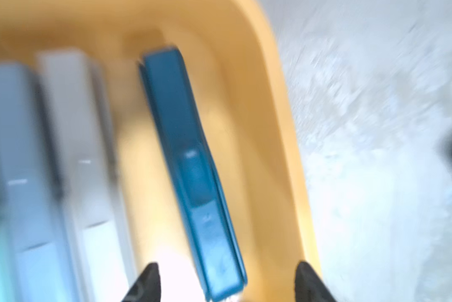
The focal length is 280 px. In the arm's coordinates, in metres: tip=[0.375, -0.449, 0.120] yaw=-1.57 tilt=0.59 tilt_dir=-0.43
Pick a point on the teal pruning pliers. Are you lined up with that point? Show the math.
Teal pruning pliers: at (189, 170)
Where the gripper would land: (201, 217)
Offset right in the picture ≈ -0.008 m
Offset up in the picture ≈ 0.025 m
Picture right, in the arm's axes = (cos(yaw), sin(yaw)) = (cos(-1.57), sin(-1.57)) = (0.001, -1.000)
Picture up, in the arm's axes = (-sin(yaw), cos(yaw)) = (1.000, 0.001)
Move = offset right × picture right + offset up × picture up = -0.008 × (0.001, -1.000) + 0.025 × (1.000, 0.001) = (0.025, 0.008) m
Goal = tip + move = (0.375, -0.449) + (0.025, 0.008) = (0.400, -0.441) m
Distance to move = √(0.025² + 0.008²) = 0.026 m
Lined up (within 0.02 m)? 0.026 ≥ 0.02, so no
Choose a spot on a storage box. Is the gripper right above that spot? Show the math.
Storage box: at (254, 45)
Where the gripper would land: (201, 217)
Offset right in the picture ≈ 0.020 m
Offset up in the picture ≈ 0.086 m
Picture right, in the arm's axes = (cos(yaw), sin(yaw)) = (cos(-1.57), sin(-1.57)) = (0.001, -1.000)
Picture up, in the arm's axes = (-sin(yaw), cos(yaw)) = (1.000, 0.001)
Move = offset right × picture right + offset up × picture up = 0.020 × (0.001, -1.000) + 0.086 × (1.000, 0.001) = (0.086, -0.020) m
Goal = tip + move = (0.375, -0.449) + (0.086, -0.020) = (0.461, -0.469) m
Distance to move = √(0.086² + (-0.020)²) = 0.088 m
Lined up (within 0.02 m)? 0.088 ≥ 0.02, so no
